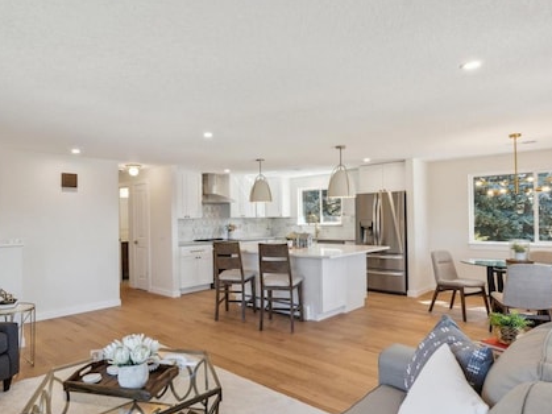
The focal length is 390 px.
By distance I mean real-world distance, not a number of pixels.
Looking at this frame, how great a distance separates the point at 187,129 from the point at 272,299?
2.38m

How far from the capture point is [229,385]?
304 cm

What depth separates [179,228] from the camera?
25.0 feet

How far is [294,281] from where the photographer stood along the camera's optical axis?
506 cm

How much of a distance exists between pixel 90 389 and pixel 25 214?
3.89 meters

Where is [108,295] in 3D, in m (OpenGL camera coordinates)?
(-2.64, -1.40, -5.81)

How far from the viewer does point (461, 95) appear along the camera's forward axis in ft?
10.6

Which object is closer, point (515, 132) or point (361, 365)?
point (361, 365)

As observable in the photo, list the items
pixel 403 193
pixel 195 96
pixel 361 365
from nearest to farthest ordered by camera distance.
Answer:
pixel 195 96 → pixel 361 365 → pixel 403 193

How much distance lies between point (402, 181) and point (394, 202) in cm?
39

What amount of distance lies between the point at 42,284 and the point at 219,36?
15.1 feet

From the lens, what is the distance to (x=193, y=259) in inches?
279

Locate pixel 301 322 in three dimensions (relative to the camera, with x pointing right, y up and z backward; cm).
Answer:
(31, -152, -503)

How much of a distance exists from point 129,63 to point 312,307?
384cm

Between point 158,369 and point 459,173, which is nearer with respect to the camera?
point 158,369

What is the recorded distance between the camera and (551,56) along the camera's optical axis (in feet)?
8.25

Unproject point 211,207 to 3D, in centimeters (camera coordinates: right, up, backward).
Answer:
(-140, -3, -810)

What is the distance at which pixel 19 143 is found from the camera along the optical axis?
440 cm

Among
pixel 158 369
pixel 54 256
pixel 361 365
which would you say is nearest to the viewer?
pixel 158 369

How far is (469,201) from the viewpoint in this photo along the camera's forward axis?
22.5 feet

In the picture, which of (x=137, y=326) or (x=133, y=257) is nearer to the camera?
(x=137, y=326)

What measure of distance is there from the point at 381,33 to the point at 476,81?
117cm

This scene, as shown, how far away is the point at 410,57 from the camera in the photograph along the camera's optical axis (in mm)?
2440
